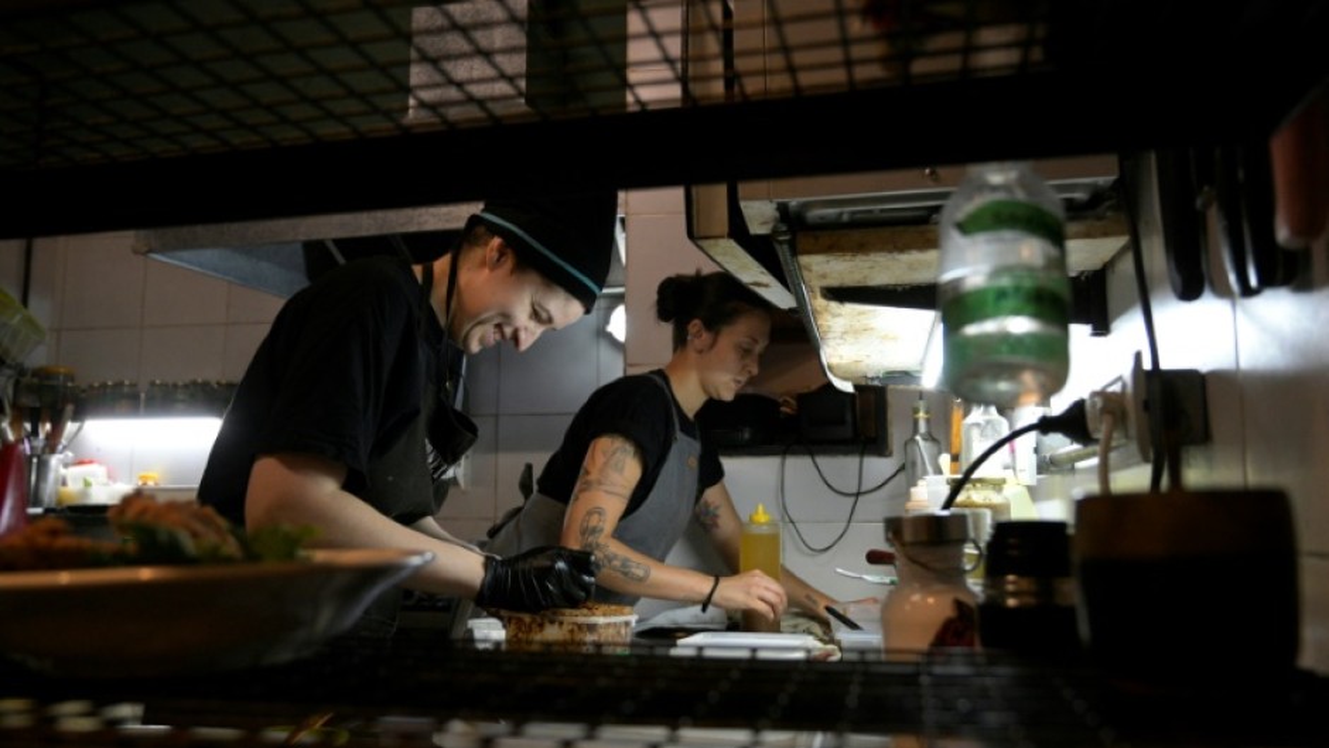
physical length of the spice container seen at (928,587)	0.14 m.
the spice container seen at (928,587) z-depth	1.23 m.
the hanging utensil seen at (1181,222) distance from the plastic water bottle seen at (1003,289)	0.37 m.
object width the hanging utensil seen at (1181,222)	0.04 m.
the spice container seen at (928,587) - width	0.08 m.
